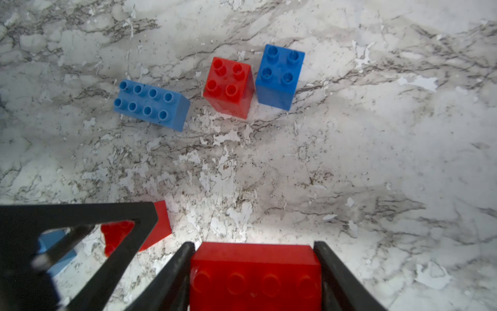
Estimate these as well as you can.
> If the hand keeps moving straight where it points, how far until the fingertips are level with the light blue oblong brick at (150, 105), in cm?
10.3cm
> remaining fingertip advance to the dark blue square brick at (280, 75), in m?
0.083m
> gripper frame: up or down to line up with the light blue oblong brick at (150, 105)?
up
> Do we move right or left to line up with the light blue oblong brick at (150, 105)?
left
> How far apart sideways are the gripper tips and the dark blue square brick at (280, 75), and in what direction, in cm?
2.2cm to the right
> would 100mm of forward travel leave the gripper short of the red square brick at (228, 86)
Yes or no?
no
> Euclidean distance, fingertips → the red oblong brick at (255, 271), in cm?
3.0cm
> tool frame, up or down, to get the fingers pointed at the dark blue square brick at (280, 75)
up
